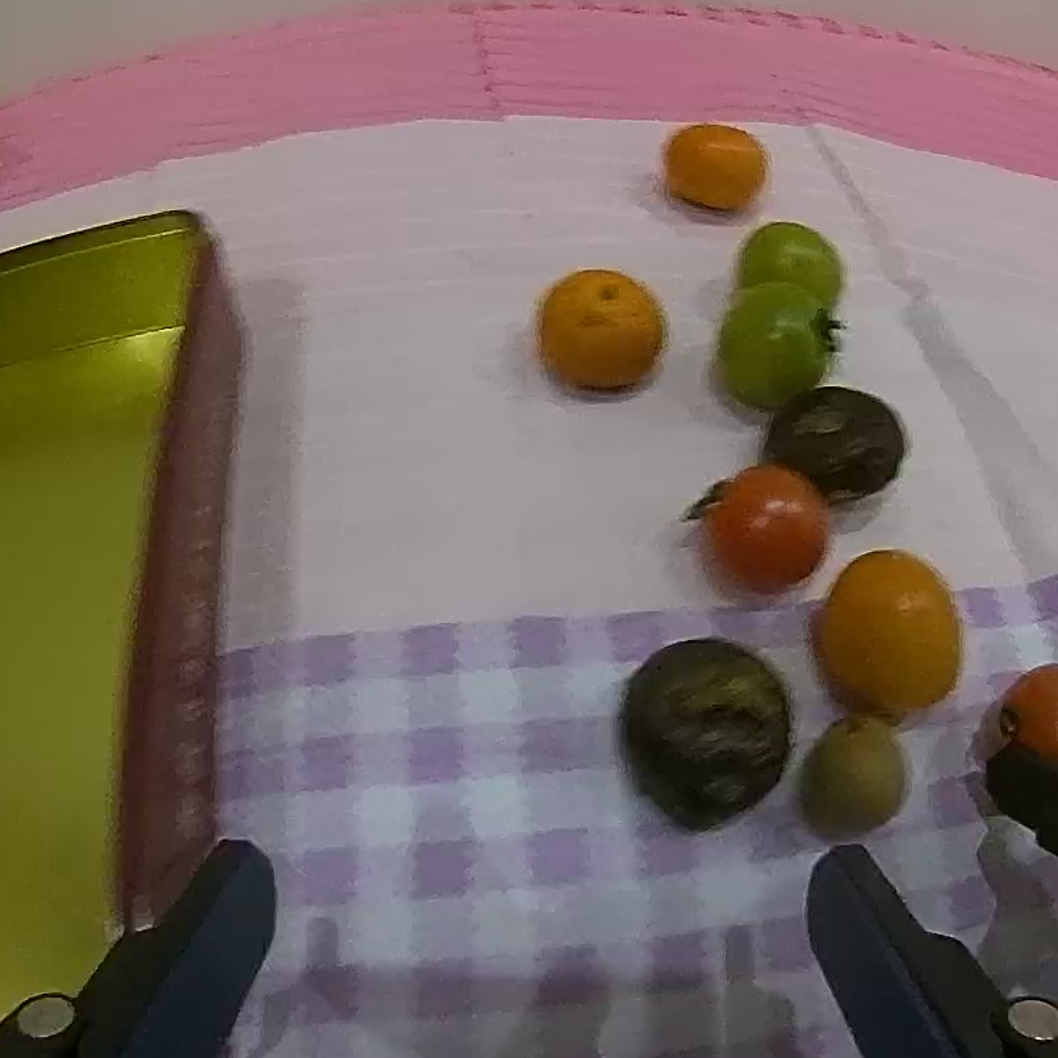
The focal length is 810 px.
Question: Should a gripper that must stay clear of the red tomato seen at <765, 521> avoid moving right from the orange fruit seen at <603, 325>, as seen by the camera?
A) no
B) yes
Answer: B) yes

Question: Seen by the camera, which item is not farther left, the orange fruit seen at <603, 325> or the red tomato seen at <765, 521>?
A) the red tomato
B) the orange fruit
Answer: A) the red tomato

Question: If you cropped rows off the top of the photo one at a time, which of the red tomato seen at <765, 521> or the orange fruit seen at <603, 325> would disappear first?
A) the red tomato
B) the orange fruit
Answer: B) the orange fruit

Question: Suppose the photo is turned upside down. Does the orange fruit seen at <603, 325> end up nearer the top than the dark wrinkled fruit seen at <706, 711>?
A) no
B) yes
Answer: A) no

